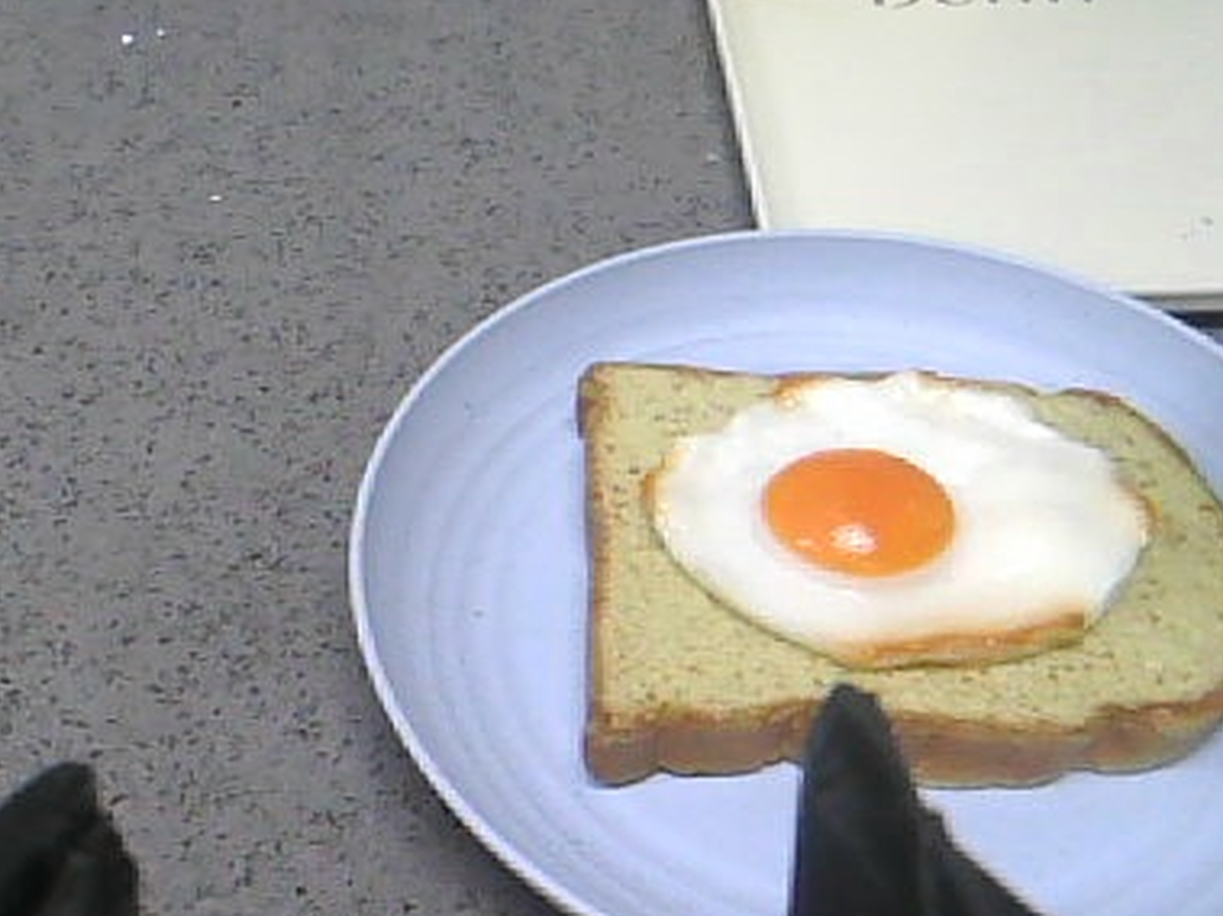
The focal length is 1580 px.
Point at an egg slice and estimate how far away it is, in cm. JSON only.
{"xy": [895, 520], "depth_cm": 34.0}
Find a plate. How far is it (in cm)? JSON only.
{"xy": [1205, 869], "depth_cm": 31.5}
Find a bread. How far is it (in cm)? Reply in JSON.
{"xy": [701, 691], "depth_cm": 32.5}
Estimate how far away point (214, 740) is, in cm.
34.6
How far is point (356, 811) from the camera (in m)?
0.334
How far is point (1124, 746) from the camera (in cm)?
32.7
